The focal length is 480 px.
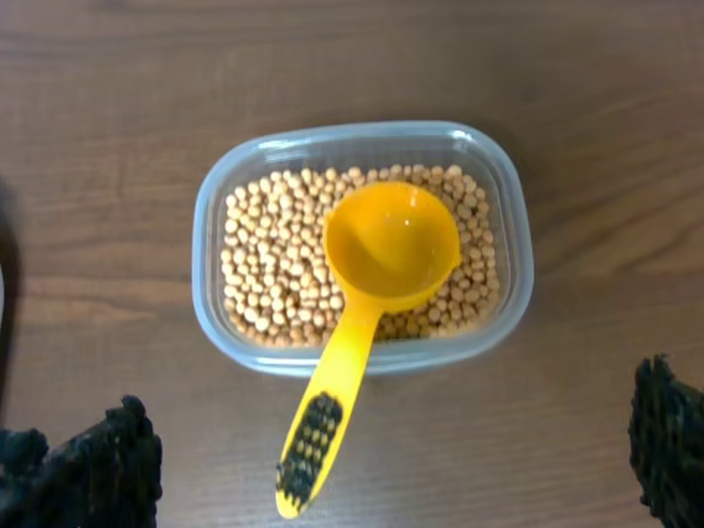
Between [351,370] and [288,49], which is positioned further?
[288,49]

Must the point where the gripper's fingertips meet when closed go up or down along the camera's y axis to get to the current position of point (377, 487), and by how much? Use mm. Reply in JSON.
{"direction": "down", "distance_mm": 90}

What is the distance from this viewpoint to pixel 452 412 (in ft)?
0.890

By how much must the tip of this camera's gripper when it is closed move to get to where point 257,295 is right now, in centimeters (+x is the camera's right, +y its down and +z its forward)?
(-5.1, -1.9, 14.3)

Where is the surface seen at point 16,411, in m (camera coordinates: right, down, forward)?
(-0.201, 0.089, 0.295)

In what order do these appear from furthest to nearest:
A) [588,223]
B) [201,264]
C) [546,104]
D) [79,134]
1. [79,134]
2. [546,104]
3. [588,223]
4. [201,264]

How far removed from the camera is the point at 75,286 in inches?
12.29

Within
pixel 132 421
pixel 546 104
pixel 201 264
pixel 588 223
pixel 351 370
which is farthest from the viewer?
pixel 546 104

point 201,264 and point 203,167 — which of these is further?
point 203,167

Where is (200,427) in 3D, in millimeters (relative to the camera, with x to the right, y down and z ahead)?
(-88, 96, 283)

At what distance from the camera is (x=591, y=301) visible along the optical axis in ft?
0.914

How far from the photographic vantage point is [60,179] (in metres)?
0.333

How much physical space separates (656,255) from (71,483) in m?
0.312

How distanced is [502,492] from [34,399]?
0.921 ft

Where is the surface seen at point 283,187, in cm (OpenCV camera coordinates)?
(-3.6, -4.1, 25.4)

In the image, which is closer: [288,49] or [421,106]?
[421,106]

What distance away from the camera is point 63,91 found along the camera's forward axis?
13.82 inches

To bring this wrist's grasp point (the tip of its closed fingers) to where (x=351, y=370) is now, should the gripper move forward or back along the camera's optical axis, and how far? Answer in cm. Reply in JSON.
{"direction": "forward", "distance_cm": 10.8}

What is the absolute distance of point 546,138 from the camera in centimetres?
30.8

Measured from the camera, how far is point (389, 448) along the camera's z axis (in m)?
0.270

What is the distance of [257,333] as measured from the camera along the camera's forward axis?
0.757 feet

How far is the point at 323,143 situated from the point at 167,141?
0.146 metres

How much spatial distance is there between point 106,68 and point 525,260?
0.325 metres

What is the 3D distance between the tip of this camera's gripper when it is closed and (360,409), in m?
0.188

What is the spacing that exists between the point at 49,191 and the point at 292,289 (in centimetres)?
20.4

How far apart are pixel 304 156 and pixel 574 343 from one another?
188mm

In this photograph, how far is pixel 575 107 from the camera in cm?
31.1
